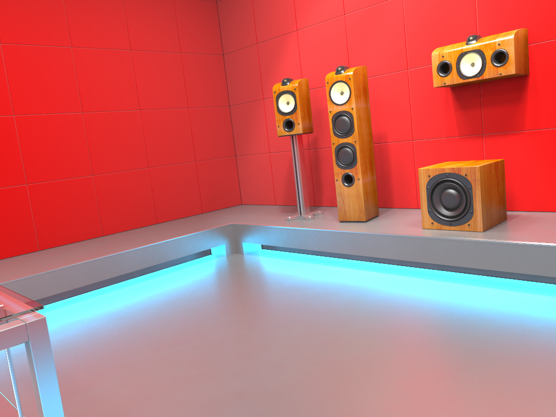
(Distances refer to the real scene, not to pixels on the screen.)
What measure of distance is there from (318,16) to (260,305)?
247 cm

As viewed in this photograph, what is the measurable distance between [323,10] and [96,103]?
1.96 m

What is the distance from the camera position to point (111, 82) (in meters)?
3.96

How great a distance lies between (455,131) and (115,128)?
2652 mm

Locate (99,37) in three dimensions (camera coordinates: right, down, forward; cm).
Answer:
(-144, -137, 387)

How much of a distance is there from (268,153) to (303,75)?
2.74 ft

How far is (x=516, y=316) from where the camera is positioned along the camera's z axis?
208 cm

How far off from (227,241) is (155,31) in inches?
77.9

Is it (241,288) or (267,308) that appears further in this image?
(241,288)

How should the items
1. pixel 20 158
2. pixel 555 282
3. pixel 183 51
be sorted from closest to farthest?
pixel 555 282 < pixel 20 158 < pixel 183 51

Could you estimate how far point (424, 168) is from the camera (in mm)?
2788

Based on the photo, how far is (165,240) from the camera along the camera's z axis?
3.43 m

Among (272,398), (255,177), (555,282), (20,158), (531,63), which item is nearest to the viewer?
(272,398)

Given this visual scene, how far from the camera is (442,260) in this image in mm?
2605

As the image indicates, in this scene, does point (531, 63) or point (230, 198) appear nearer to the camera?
point (531, 63)

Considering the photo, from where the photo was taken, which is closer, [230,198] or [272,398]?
[272,398]

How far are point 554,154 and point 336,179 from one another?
1.32 meters

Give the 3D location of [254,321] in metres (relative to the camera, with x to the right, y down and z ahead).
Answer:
(-0.12, 0.56, 2.37)

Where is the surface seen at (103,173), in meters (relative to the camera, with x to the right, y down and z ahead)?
(-1.42, -0.29, 3.92)

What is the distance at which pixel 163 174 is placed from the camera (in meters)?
4.31

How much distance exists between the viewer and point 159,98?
4270mm

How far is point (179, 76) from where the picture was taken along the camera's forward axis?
14.5 feet

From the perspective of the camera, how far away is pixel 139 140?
415 cm
